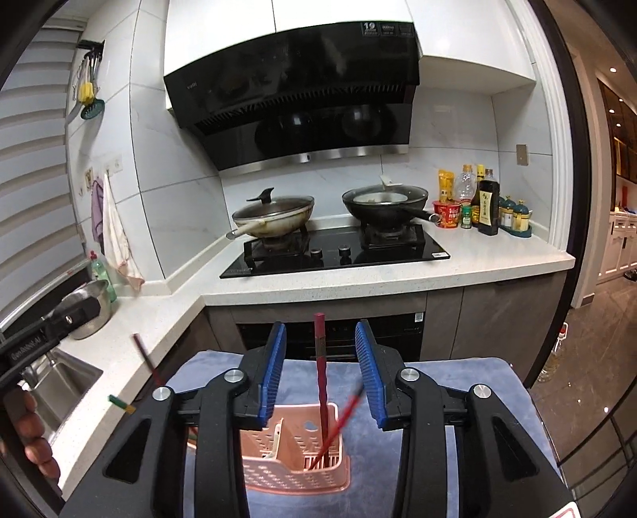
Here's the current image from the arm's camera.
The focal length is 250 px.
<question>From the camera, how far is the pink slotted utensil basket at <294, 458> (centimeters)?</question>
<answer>24.1 cm.</answer>
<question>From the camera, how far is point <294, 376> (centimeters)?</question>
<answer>44.2 cm.</answer>
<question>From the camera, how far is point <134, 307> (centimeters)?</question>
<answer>67.3 cm.</answer>
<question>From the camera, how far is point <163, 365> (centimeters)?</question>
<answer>49.4 cm.</answer>
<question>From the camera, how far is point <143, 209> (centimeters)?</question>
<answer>62.1 cm.</answer>
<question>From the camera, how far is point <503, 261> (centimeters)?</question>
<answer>63.0 cm.</answer>
